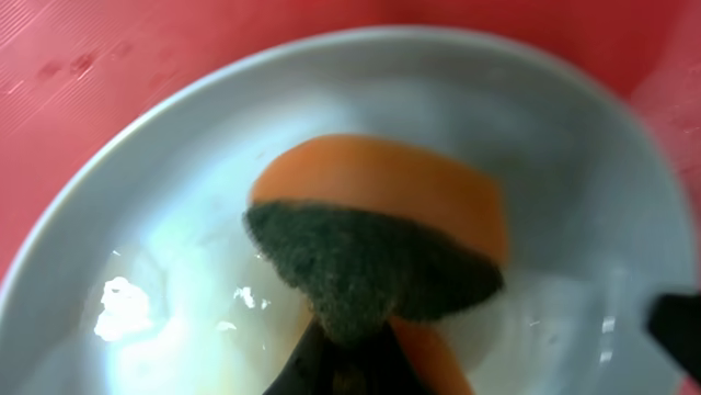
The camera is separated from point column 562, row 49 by 10 centimetres.
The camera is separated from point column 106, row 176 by 8 centimetres.
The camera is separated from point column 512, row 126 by 9 centimetres.
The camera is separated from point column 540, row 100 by 9 centimetres.
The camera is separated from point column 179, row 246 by 9 centimetres.
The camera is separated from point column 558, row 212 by 10 centimetres.
